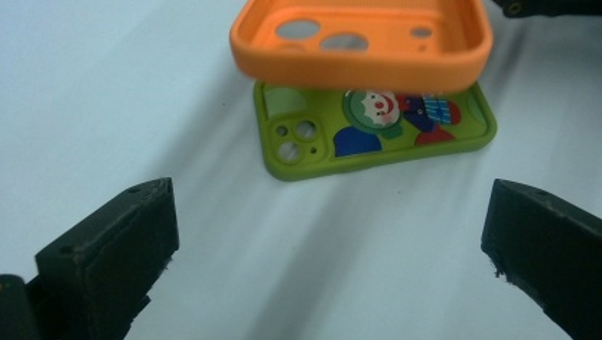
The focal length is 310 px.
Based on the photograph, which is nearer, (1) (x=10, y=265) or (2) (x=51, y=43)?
(1) (x=10, y=265)

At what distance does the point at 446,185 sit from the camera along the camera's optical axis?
0.644ft

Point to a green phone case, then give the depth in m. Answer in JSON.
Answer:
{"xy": [370, 128], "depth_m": 0.195}

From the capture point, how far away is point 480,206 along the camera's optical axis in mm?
192

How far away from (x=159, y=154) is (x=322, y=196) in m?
0.102

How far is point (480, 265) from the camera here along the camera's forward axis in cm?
17.9

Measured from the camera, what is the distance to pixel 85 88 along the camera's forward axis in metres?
0.206

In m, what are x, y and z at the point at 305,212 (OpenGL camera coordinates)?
(0.003, -0.025, -0.183)

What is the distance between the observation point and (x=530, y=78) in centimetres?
23.4

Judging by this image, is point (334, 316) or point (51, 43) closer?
point (334, 316)

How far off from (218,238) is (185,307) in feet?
0.125

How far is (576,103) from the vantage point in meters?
0.228

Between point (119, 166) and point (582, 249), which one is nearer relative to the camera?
point (582, 249)

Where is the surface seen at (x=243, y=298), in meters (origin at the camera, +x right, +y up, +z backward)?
(-0.030, -0.068, -0.164)

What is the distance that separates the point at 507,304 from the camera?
17.2 centimetres

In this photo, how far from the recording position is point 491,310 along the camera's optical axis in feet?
0.559

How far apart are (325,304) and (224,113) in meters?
0.131
